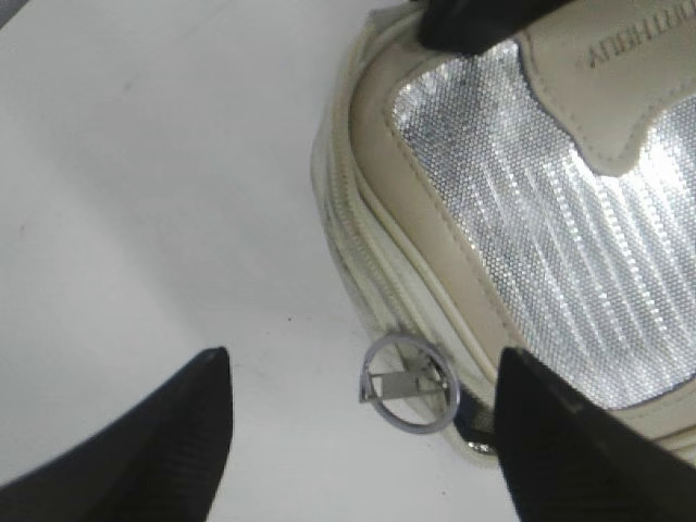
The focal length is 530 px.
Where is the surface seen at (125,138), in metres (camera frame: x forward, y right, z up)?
(0.309, -0.128, 0.060)

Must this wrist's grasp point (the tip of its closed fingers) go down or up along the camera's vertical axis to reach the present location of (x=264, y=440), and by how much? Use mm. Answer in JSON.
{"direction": "down", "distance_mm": 74}

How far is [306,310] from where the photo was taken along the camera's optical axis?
11.68 inches

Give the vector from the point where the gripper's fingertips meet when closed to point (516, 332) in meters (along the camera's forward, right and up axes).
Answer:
(0.029, 0.044, 0.011)

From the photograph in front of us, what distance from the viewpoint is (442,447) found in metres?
0.289

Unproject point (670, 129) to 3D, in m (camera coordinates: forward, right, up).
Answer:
(0.153, 0.091, 0.032)

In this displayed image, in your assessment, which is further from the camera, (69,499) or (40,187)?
(40,187)

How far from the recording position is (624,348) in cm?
15.1

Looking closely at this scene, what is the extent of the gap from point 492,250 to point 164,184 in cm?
21.6

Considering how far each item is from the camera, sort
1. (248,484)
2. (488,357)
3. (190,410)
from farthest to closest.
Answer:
1. (248,484)
2. (488,357)
3. (190,410)

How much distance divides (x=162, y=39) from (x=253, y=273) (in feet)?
0.472

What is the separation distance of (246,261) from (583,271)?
0.193 metres

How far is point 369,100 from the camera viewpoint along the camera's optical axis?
0.148 m

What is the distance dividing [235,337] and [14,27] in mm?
225

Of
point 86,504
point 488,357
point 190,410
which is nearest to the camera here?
point 86,504

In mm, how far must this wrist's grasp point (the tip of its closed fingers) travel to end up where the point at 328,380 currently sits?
180

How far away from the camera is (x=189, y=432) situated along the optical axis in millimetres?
95

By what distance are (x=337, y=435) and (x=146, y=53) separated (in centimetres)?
24.1

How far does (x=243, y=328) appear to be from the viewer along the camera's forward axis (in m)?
0.300

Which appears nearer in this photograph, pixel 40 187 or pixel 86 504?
pixel 86 504

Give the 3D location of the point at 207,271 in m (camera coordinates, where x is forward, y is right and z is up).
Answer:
(0.302, -0.080, -0.016)

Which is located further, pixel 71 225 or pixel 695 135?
pixel 71 225

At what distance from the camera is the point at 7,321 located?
1.029ft

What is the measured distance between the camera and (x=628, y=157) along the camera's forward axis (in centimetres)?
15.3

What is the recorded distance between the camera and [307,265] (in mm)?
297

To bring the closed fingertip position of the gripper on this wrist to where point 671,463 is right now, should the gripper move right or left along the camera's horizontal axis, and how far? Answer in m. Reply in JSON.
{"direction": "right", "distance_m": 0.042}

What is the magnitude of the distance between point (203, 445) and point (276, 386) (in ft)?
0.655
